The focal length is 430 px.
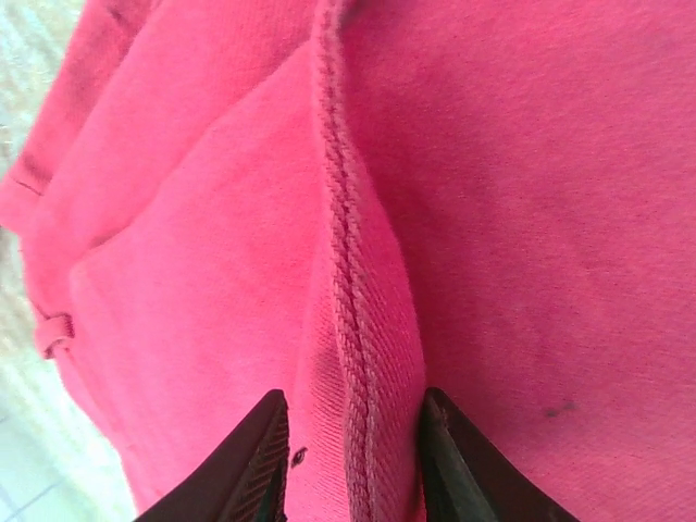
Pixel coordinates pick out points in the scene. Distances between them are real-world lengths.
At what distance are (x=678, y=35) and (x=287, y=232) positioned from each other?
0.274ft

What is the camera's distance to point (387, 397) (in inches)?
3.20

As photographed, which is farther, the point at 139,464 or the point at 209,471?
the point at 139,464

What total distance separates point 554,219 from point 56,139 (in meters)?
0.171

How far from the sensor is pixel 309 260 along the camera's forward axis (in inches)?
4.26

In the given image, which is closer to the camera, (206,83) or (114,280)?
(206,83)

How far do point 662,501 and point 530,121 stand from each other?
0.082 meters

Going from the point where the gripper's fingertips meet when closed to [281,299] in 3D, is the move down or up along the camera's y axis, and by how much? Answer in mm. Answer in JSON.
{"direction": "up", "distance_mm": 24}

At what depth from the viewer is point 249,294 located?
0.398 feet

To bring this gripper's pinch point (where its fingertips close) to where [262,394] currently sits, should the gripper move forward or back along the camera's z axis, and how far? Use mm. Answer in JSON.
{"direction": "forward", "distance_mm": 36}

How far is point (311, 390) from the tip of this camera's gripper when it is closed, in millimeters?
15

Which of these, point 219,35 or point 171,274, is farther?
point 171,274

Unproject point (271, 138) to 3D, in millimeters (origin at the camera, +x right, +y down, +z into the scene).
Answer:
(-18, -30, 100)

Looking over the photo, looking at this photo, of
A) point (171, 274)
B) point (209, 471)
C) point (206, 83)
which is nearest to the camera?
point (209, 471)

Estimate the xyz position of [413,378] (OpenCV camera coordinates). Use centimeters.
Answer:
(1.4, 2.3, 8.6)

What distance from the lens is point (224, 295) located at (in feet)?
0.413

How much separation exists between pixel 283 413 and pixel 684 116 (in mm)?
90

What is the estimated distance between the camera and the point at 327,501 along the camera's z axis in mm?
107

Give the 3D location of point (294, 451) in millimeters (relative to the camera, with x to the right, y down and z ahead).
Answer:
(-14, 51, 115)

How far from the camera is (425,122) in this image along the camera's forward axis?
0.087 meters

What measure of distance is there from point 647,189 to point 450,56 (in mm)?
42

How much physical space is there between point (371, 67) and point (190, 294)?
0.087 m

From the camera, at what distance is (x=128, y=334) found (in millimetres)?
160

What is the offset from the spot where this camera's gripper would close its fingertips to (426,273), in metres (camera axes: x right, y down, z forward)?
(0.016, -0.031, 0.001)

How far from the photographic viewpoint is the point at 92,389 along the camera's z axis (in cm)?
18.9

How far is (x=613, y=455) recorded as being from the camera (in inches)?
3.48

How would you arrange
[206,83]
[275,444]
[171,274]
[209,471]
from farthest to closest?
1. [171,274]
2. [206,83]
3. [275,444]
4. [209,471]
